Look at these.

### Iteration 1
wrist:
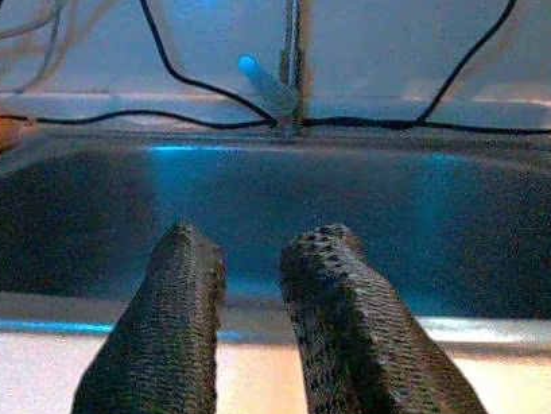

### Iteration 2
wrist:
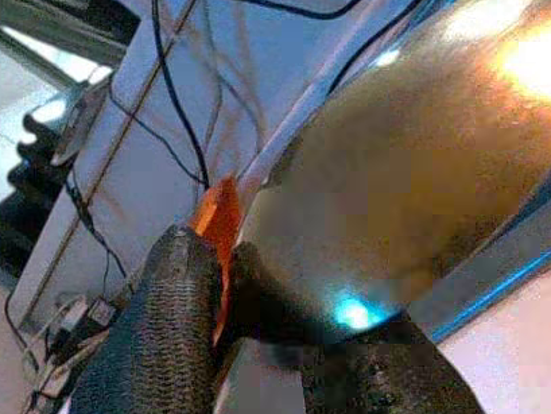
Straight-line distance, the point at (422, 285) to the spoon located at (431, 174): 1.5 cm.
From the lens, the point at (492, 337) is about 12.8 cm away.
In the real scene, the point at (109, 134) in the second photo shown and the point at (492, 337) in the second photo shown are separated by 60.3 cm, point to point.
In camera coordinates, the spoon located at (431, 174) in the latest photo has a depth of 7.5 cm.
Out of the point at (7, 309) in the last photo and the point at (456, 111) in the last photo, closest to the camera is the point at (456, 111) in the last photo.
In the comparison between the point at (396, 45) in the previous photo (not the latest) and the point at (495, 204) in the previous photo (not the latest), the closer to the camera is the point at (495, 204) in the previous photo (not the latest).
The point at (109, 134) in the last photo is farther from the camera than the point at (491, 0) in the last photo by 57.9 cm.
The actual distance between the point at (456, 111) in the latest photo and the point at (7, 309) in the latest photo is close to 99.5 cm.
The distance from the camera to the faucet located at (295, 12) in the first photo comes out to 53.6 cm.
